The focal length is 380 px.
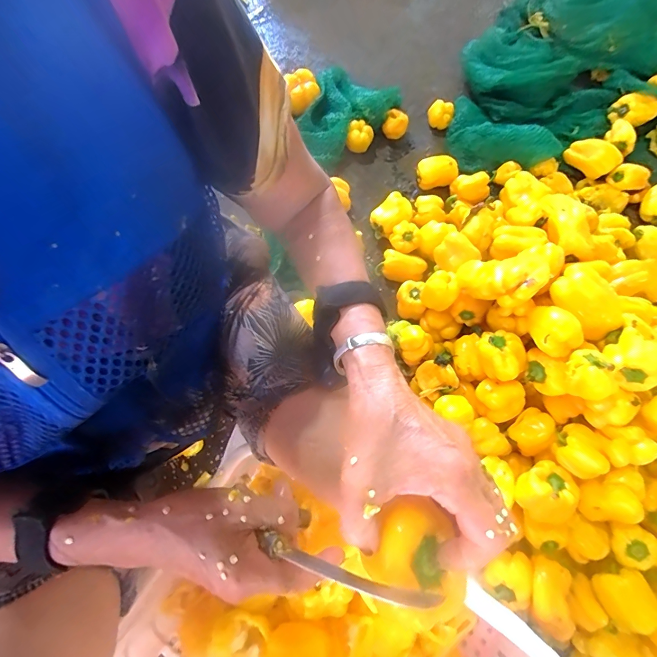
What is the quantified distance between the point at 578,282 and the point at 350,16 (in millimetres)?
1046

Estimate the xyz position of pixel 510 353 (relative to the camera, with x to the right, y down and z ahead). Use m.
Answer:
(0.307, 0.042, 0.633)

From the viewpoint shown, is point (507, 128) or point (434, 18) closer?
point (507, 128)

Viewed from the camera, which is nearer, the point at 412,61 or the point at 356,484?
the point at 356,484

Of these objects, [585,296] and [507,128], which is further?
[507,128]

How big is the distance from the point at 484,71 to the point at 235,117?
1030mm

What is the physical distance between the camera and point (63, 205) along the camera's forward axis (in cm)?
18.5

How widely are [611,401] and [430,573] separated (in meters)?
0.501

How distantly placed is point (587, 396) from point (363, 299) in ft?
1.527

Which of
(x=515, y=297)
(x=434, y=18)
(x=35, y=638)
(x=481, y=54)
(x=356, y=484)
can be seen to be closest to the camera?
(x=356, y=484)

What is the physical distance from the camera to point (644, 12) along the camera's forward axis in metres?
0.964

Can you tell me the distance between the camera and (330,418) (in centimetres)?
33.7

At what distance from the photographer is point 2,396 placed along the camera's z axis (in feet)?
0.704

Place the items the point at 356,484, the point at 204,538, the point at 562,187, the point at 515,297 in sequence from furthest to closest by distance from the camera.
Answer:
the point at 562,187 > the point at 515,297 > the point at 204,538 > the point at 356,484

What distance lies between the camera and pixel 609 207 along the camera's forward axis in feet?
2.913

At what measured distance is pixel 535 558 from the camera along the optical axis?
0.616 metres

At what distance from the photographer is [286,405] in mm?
358

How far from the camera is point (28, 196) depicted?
173 mm

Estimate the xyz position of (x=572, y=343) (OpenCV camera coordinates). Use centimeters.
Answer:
(40.0, 2.5, 61.6)

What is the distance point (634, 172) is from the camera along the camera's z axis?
895mm

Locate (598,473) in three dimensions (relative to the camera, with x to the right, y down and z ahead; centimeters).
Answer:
(41.8, 22.5, 58.1)

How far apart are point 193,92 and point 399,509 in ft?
0.893

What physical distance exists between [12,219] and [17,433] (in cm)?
15.2
